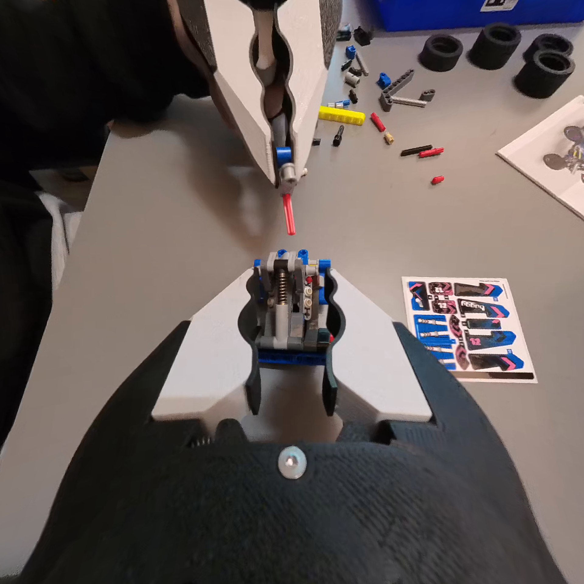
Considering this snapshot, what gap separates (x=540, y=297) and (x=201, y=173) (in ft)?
1.01

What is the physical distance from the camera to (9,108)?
0.726 ft

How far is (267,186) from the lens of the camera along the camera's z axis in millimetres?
229

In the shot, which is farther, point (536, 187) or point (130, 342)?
point (536, 187)

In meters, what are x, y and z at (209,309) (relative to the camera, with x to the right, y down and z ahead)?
(-0.033, 0.007, 0.098)

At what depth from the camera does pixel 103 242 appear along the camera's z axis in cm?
20.8

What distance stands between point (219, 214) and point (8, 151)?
26.3 cm

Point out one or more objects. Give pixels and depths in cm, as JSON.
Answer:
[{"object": "bench", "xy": [158, 221], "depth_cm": 21.5}, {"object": "grey-and-blue assembly", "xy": [292, 303], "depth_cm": 14.9}]

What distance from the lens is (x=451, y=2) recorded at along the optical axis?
28.7 cm

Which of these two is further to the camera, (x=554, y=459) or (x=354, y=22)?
(x=354, y=22)

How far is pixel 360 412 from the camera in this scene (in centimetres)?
6.6

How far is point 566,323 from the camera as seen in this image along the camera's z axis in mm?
186

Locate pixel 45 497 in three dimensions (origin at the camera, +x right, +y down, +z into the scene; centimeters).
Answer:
(-14.9, 12.4, 14.8)

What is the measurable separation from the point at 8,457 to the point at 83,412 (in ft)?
0.15

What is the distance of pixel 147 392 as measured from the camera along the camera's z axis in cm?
6.7

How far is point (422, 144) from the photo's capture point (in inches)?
9.74

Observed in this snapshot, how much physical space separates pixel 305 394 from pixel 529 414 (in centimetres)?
15.1

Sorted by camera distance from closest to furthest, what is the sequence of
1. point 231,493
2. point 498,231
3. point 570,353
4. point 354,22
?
point 231,493
point 570,353
point 498,231
point 354,22
